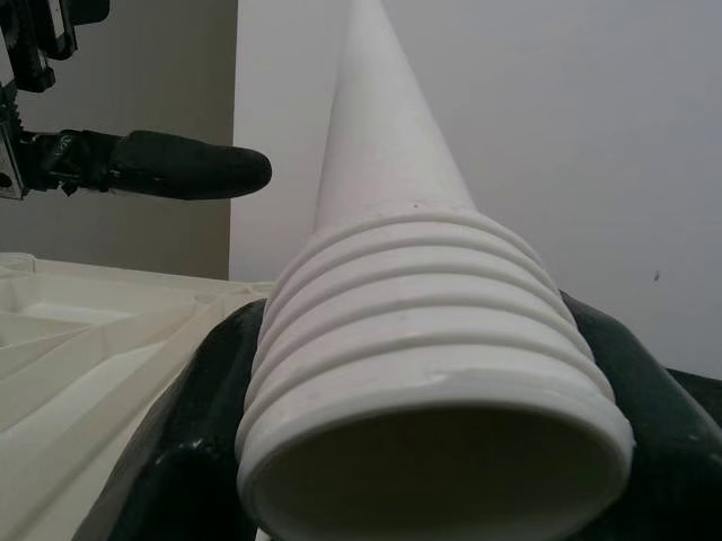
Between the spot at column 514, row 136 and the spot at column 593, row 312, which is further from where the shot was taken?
the spot at column 514, row 136
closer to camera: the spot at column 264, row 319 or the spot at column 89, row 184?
the spot at column 264, row 319
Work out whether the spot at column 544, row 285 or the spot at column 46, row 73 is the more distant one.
the spot at column 46, row 73
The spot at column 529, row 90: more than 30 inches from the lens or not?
nope
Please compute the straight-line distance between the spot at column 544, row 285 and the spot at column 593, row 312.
0.6 inches
